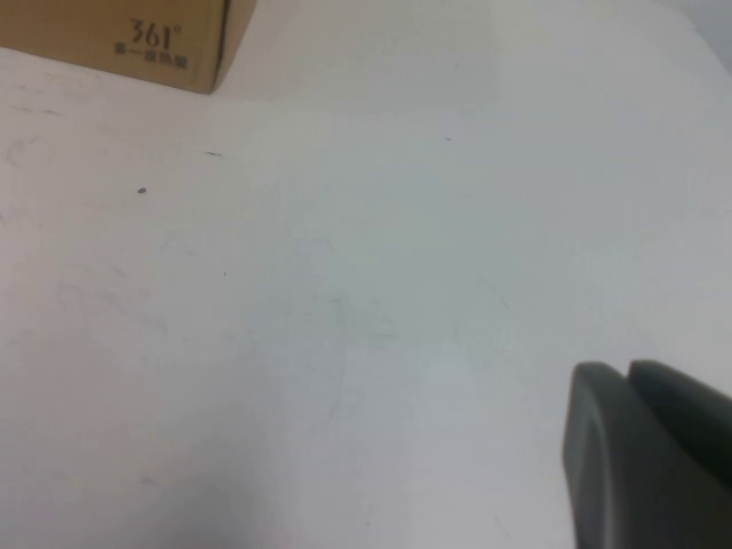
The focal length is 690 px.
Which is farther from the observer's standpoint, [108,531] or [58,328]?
[58,328]

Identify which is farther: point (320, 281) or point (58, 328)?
point (320, 281)

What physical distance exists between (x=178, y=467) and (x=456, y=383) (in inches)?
4.54

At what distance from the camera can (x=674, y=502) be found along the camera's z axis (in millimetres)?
74

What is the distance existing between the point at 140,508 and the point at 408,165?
9.59 inches

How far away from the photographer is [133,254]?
0.990 feet

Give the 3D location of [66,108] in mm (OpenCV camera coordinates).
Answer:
(-157, -96, 371)

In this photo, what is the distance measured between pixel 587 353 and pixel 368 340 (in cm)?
10.2

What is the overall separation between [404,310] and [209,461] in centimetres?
11.2

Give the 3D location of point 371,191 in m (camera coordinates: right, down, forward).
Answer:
(0.004, -0.053, 0.371)

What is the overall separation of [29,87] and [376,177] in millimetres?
193

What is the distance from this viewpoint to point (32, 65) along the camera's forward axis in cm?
39.3

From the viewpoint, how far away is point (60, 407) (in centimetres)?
24.2

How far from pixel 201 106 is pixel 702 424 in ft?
1.170

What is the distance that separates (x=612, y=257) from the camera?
0.371 m

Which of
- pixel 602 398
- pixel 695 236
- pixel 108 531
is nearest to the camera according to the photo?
pixel 602 398

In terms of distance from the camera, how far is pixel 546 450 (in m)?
0.271

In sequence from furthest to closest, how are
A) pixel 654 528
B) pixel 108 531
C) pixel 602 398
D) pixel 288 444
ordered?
pixel 288 444, pixel 108 531, pixel 602 398, pixel 654 528

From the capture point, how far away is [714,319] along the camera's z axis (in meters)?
0.350

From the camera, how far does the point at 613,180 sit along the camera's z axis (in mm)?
427

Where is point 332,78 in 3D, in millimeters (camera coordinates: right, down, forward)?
(-21, -137, 453)

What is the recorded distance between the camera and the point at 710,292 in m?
0.367

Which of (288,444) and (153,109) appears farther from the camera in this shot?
(153,109)
